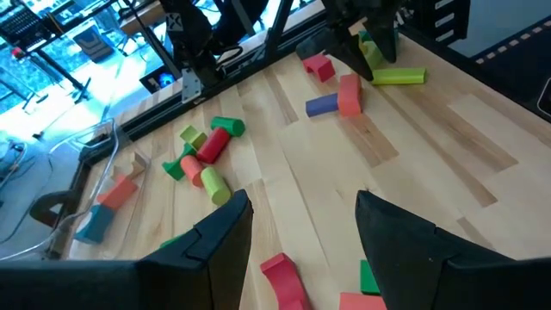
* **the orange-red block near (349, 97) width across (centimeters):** 3.2
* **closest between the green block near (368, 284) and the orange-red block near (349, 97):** green block
